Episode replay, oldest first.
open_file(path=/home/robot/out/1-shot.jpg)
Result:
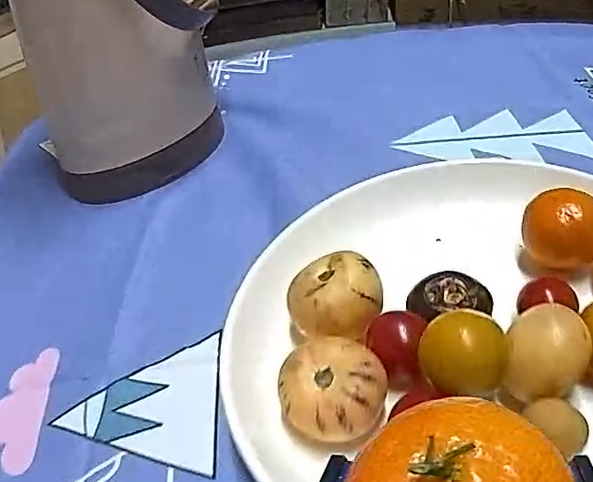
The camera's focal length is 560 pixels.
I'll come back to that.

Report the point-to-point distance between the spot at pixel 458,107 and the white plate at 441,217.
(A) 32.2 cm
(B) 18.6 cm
(B)
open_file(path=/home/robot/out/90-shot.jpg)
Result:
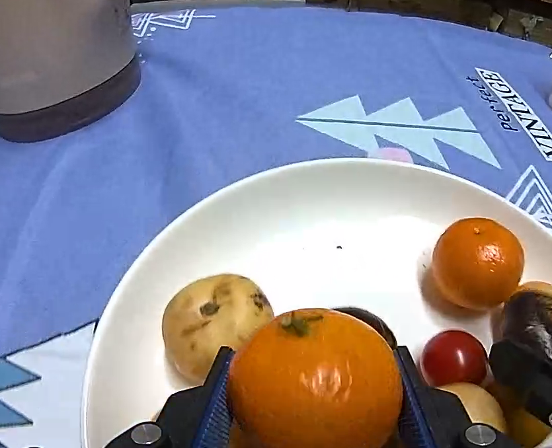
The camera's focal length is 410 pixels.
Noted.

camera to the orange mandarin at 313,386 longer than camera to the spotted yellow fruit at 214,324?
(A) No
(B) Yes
(A)
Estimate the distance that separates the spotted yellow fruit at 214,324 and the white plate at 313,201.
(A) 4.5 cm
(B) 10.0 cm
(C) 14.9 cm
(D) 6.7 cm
(B)
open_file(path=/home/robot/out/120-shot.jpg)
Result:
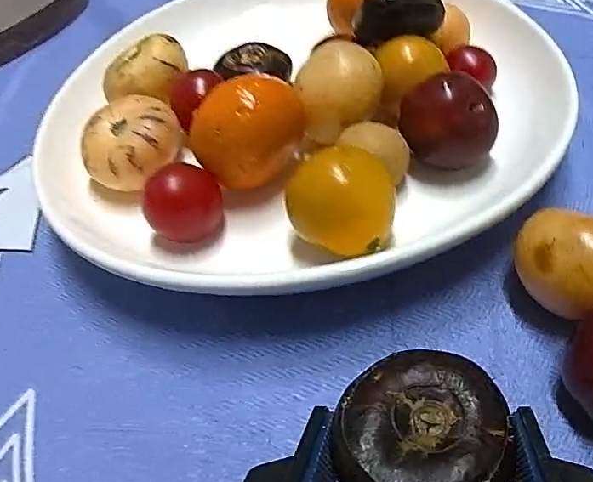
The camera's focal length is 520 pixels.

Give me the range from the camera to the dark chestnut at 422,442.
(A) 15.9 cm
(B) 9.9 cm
(B)
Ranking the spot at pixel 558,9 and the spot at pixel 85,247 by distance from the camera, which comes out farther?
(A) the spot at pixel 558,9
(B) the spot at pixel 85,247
(A)
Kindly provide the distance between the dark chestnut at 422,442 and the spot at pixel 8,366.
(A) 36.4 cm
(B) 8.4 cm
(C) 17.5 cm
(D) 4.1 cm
(C)
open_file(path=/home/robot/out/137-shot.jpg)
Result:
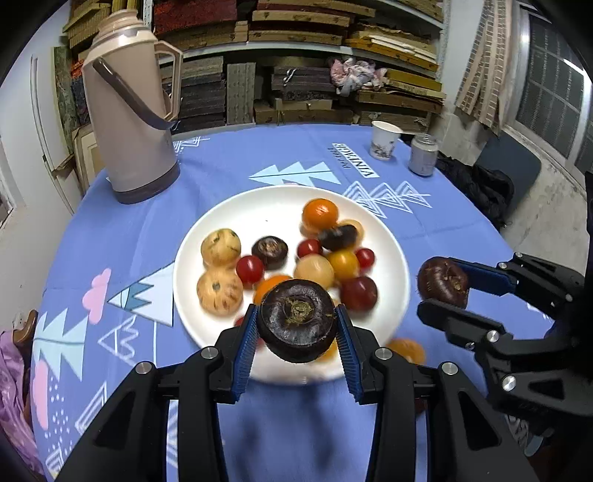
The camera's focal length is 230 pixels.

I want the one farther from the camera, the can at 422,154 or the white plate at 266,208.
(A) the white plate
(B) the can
(B)
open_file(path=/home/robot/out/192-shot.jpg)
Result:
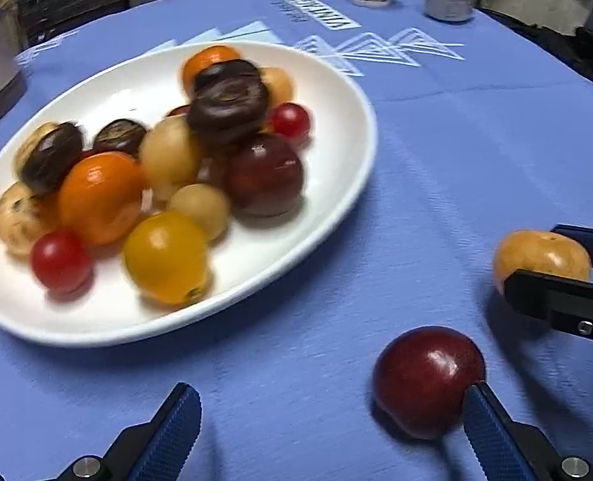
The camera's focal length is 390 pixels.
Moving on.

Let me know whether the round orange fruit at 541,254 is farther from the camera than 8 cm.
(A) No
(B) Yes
(B)
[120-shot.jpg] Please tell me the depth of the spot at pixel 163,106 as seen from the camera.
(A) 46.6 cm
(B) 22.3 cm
(B)
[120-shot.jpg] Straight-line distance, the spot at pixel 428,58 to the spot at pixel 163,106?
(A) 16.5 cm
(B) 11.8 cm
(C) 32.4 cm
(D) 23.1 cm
(B)
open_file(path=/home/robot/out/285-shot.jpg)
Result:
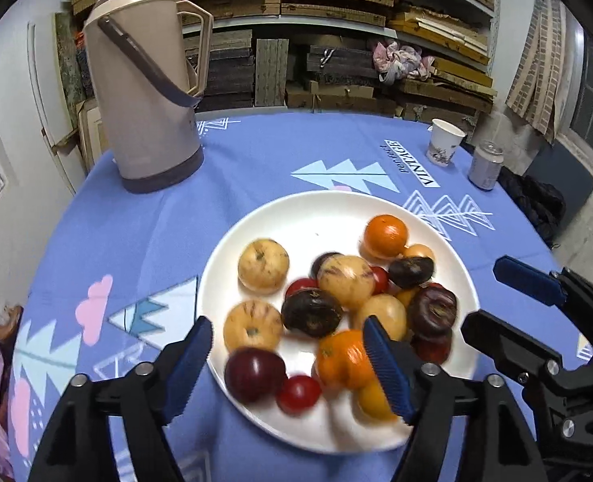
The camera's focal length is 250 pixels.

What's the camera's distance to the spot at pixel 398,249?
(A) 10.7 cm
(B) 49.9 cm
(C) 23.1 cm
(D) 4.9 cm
(C)
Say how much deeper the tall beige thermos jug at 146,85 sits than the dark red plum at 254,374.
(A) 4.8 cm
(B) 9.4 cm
(B)
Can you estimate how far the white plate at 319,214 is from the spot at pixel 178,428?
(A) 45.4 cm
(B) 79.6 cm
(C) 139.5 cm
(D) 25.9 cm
(D)
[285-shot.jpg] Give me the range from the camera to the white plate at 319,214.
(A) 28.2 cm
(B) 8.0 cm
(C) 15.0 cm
(A)
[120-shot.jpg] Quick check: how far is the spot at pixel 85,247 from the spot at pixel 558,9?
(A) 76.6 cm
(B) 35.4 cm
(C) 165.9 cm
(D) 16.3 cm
(B)
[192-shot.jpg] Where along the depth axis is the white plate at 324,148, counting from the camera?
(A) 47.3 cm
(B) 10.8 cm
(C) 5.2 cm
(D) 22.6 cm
(D)
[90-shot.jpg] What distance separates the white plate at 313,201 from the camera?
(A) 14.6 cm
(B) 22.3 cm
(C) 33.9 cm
(B)
